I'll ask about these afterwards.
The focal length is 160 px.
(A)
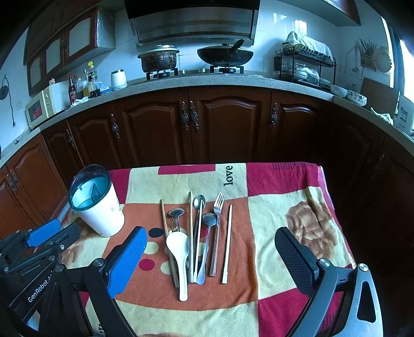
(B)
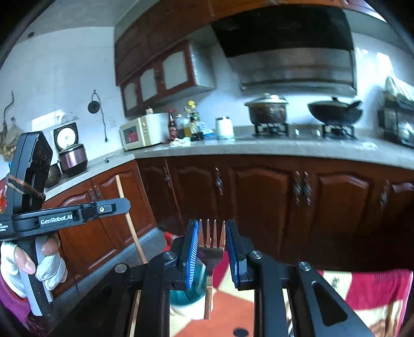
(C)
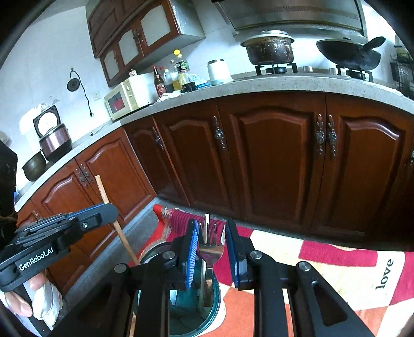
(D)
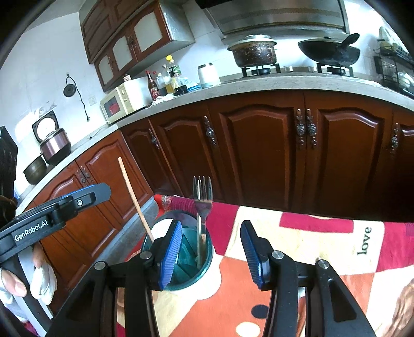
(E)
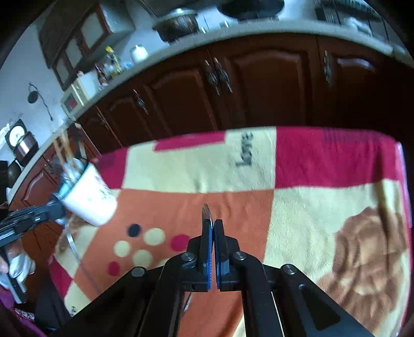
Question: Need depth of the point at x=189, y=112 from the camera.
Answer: around 0.681 m

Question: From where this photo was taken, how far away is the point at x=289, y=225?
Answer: around 0.180 m

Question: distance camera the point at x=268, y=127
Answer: around 0.621 m

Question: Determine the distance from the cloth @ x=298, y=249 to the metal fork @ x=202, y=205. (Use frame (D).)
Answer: around 0.209 m

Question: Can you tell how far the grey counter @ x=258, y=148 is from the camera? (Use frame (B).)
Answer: around 0.627 m

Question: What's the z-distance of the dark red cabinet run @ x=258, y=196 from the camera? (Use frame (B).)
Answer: around 0.742 m

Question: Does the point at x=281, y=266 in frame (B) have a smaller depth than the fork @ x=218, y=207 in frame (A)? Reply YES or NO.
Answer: YES

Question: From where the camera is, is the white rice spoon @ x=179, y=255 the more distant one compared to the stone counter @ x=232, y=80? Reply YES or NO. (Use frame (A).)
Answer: NO

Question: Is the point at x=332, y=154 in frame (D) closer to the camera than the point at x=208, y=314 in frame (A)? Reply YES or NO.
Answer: NO

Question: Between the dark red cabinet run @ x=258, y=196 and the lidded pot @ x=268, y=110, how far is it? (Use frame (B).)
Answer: around 0.436 m

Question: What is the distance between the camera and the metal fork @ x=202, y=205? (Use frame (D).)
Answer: around 0.197 m

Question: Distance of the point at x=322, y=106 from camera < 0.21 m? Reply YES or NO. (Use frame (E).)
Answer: NO

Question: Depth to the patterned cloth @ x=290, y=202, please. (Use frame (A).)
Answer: around 0.388 m

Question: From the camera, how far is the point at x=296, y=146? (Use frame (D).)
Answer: around 0.551 m

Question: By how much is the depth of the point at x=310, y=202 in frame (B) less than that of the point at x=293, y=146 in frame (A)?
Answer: 0.216 m

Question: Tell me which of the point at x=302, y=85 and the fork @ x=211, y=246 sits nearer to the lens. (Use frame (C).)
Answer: the fork @ x=211, y=246

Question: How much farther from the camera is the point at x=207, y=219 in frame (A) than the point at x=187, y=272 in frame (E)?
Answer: 0.288 m

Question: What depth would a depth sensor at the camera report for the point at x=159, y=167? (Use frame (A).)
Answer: around 0.443 m

